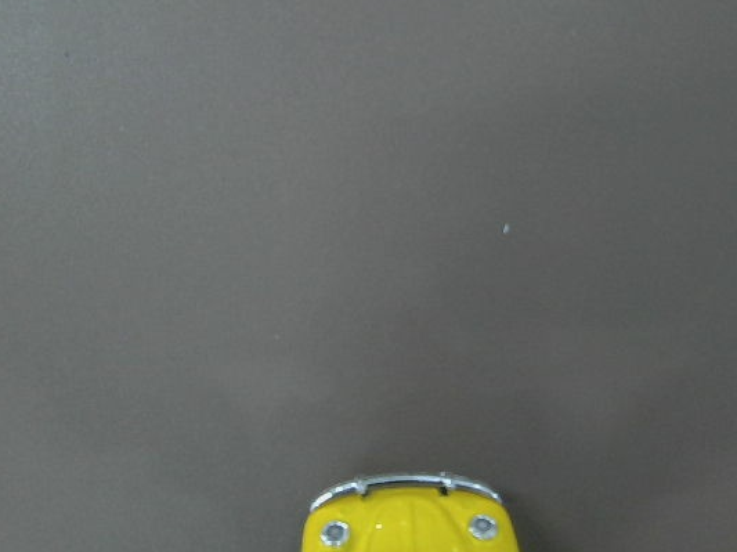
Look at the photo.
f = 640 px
How far does the camera sit from the spot at pixel 89,157? Give it in m.
Answer: 0.164
Depth of the spot at pixel 281,108 from the viewer? Give it in m.
Answer: 0.163
The spot at pixel 89,157 is how far from the spot at pixel 380,454? Give it in m.
Answer: 0.107
What is the distance between the camera and the spot at pixel 445,507? Give it in m.
Answer: 0.141
How far does the spot at pixel 649,303 lie from the point of view of this shot? Give it in m.
Answer: 0.162
I want to know how far the spot at pixel 664,78 is from the camera. Give it in m.
Answer: 0.164
Depth estimate for the spot at pixel 390,201, please. Give it in m.
Answer: 0.162
